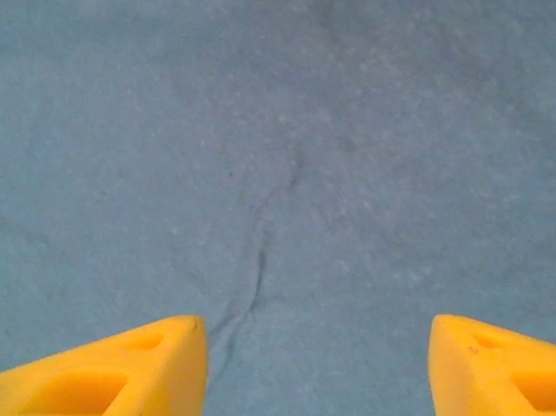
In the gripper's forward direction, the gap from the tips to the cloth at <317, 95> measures 0.14 meters.
